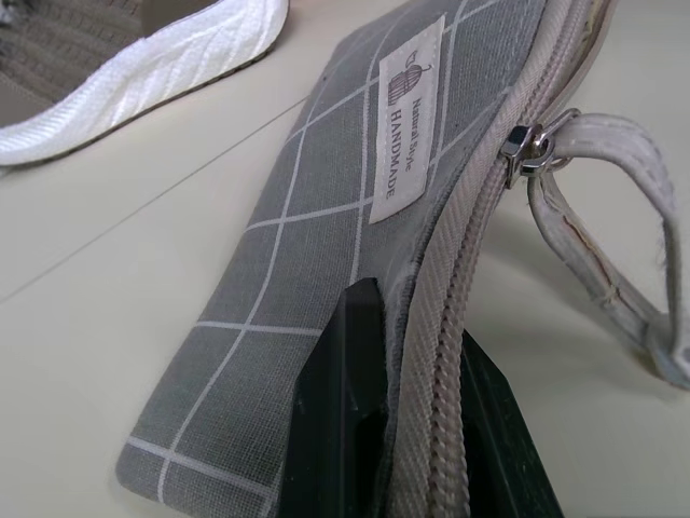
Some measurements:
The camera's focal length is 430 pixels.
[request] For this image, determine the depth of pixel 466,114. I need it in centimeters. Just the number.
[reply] 9.6
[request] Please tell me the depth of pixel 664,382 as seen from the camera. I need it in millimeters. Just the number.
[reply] 91
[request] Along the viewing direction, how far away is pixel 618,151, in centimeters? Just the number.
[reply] 7.2
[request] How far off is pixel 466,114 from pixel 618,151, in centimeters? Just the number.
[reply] 3.4
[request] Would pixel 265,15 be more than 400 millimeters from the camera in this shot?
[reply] no
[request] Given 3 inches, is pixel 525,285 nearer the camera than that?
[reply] no
